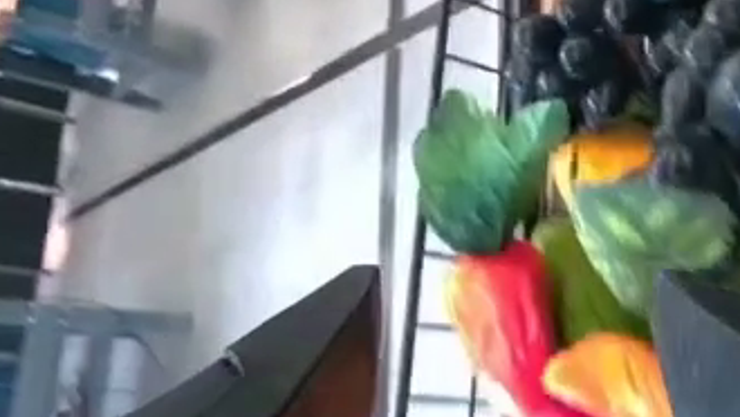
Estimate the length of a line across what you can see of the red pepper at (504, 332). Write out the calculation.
Actual size ≈ 3.3 cm
Endpoints: (465, 344), (552, 320)
Apparent size = √((552 − 465)² + (344 − 320)²) = 90 px
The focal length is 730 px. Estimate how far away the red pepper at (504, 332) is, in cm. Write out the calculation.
Distance from the camera = focal length × actual size / apparent size = 730 × 3.3 / 90 = 26.8 cm
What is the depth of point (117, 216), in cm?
363.4
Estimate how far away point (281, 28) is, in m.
2.691
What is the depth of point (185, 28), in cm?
345.8
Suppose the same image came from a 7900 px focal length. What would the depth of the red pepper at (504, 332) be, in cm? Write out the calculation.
Distance from the camera = focal length × actual size / apparent size = 7900 × 3.3 / 90 = 289.7 cm
